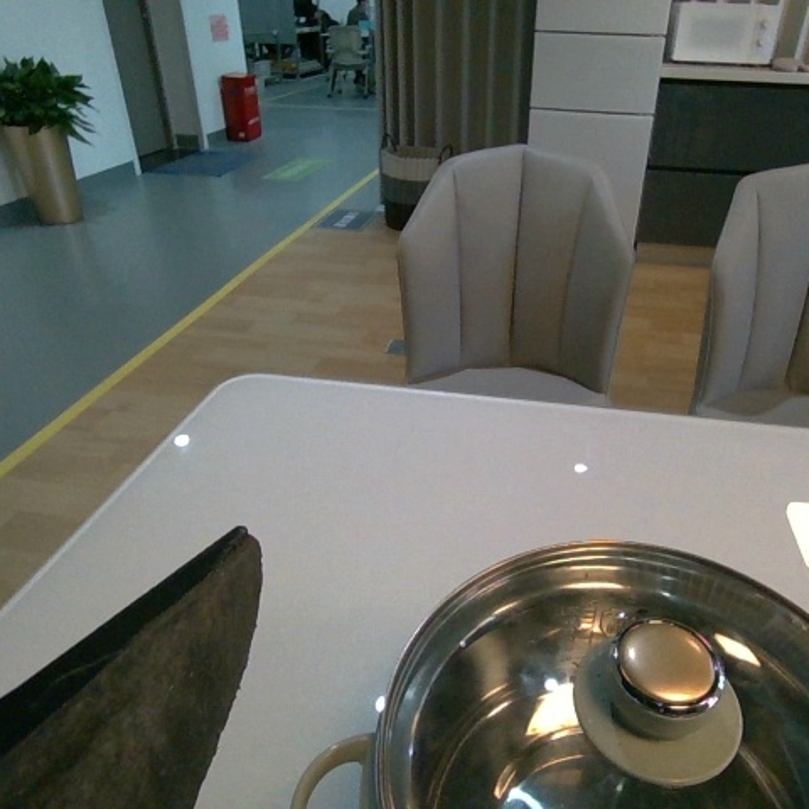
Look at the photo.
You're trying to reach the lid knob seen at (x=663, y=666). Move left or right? My answer: right.
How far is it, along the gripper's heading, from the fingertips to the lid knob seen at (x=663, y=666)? Still 0.101 metres.
